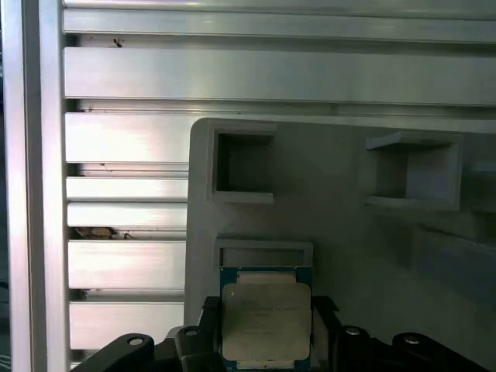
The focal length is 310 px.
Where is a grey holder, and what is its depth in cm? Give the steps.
Position in the image: (417, 166)
Edge pixels: (375, 168), (460, 173)
Size in the image = √((460 - 375)² + (173 - 168)²) = 85 px
Real size ≈ 4.6 cm
Depth = focal length · real size / size in the image = 310 · 4.6 / 85 = 16.8 cm
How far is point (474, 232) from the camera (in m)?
0.194
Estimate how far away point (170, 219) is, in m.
0.193
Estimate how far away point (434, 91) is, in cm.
19.4
